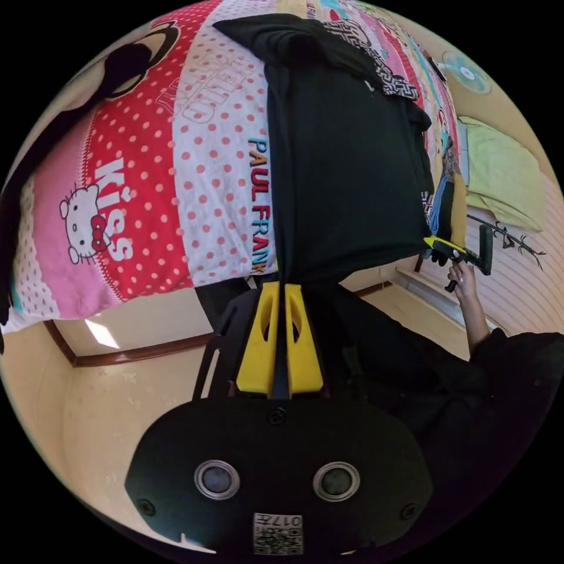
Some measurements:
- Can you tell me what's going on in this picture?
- A fisheye view shows a gripper with yellow jaws at the edge of a black garment on a bed with a colourful cartoon-print sheet, while a person's hand holds another device at the right.
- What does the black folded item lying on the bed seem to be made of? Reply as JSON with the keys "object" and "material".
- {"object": "black folded item", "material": "fabric"}
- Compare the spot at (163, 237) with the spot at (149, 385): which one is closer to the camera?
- The spot at (163, 237).
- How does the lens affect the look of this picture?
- Strong circular fisheye distortion with black corners
